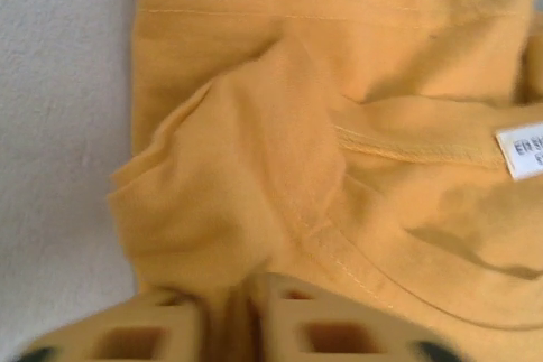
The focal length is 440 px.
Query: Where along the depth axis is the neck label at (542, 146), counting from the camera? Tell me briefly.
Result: I'd say 15.5 cm.
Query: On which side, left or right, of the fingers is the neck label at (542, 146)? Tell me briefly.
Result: Right, judging by the image.
